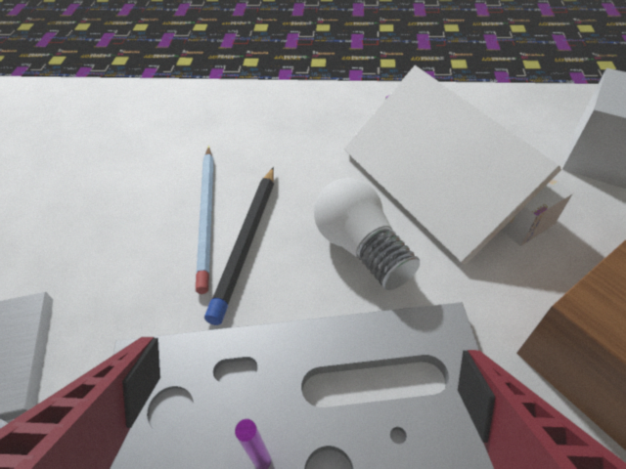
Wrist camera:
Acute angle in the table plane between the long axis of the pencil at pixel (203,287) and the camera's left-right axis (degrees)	84 degrees
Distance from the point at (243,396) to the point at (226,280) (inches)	3 inches
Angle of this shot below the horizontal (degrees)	52 degrees
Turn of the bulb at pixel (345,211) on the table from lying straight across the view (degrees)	59 degrees
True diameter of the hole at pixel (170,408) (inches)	1 inch
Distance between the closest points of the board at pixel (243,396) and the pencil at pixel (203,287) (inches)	1 inch
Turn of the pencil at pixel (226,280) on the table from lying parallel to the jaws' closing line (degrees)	79 degrees
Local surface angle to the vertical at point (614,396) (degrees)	0 degrees
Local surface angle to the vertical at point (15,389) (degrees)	90 degrees
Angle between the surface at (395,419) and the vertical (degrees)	90 degrees
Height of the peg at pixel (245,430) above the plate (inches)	2 inches
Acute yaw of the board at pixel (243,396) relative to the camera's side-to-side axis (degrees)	6 degrees
